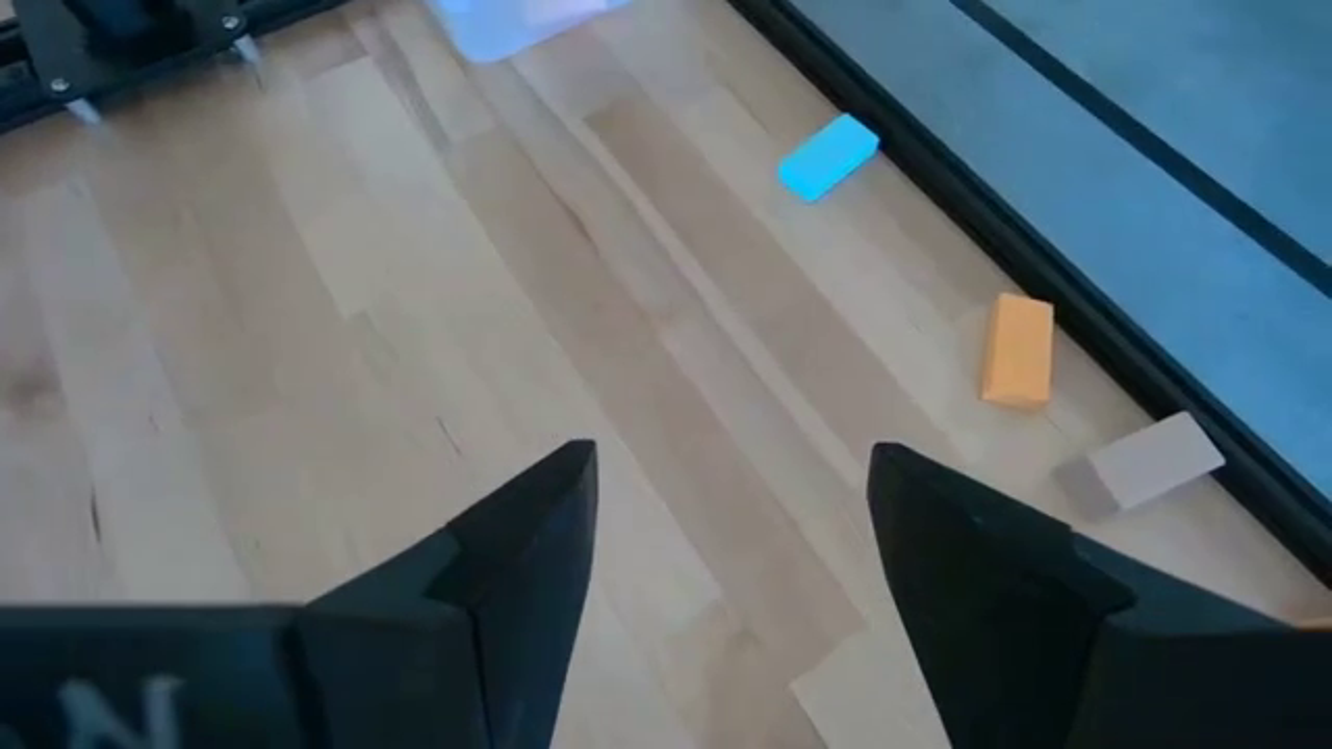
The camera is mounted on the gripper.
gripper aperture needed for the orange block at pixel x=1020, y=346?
The orange block at pixel x=1020, y=346: about 3.3 centimeters.
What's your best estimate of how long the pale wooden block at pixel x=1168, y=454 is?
Looks like 6.6 centimeters.
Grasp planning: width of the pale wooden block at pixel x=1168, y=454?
It's about 2.9 centimeters across.
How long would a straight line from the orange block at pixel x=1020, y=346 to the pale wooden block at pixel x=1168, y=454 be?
approx 8.4 centimeters
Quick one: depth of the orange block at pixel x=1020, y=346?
36.1 centimeters.
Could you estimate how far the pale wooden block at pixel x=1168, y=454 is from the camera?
Maybe 31.9 centimeters.
